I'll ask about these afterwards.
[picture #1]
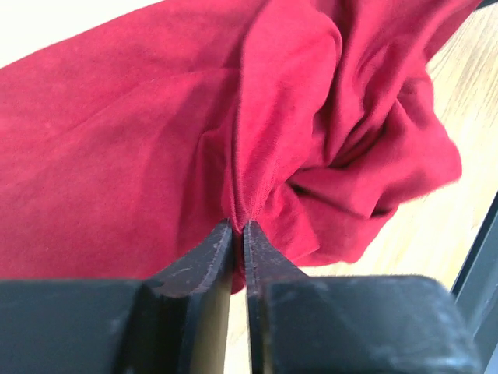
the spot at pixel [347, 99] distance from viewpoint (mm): 212
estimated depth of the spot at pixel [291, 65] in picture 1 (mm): 196
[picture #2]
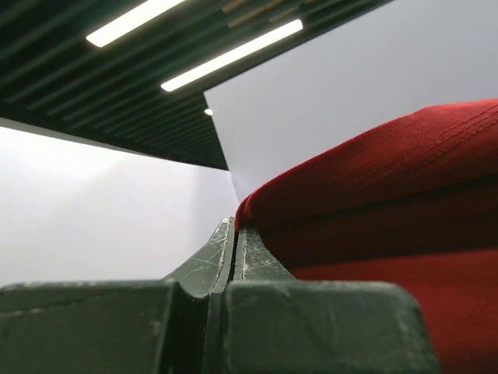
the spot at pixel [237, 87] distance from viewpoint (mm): 1249
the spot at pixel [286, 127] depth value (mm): 1169
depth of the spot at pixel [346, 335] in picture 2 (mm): 31
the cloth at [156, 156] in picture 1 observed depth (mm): 196
